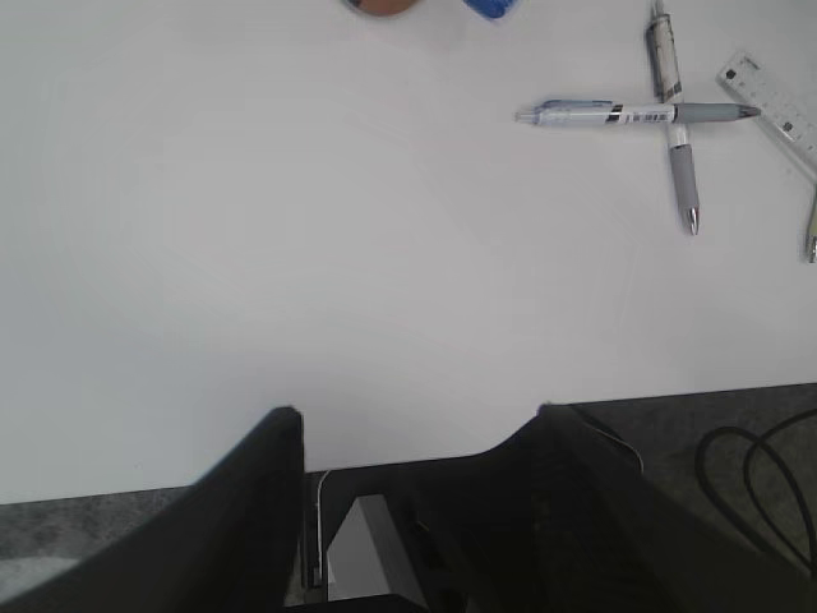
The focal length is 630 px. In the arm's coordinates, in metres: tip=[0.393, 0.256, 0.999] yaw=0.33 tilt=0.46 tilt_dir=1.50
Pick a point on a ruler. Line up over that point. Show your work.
Ruler: pixel (772, 114)
Going straight down, the gripper lands at: (335, 364)
Offset right in the picture ≈ 0.280 m
Offset up in the picture ≈ 0.161 m
Picture right, in the arm's axes = (cos(yaw), sin(yaw)) = (cos(0.33), sin(0.33)) = (0.946, 0.324)
Picture up, in the arm's axes = (-sin(yaw), cos(yaw)) = (-0.324, 0.946)
Move = offset right * picture right + offset up * picture up = 0.280 * (0.946, 0.324) + 0.161 * (-0.324, 0.946) = (0.213, 0.243) m
Target = tip + move = (0.393, 0.256) + (0.213, 0.243) = (0.606, 0.499) m
Distance to move = sqrt(0.213^2 + 0.243^2) = 0.323 m
Lined up before the move (within 0.02 m)? 0.323 >= 0.02, so no
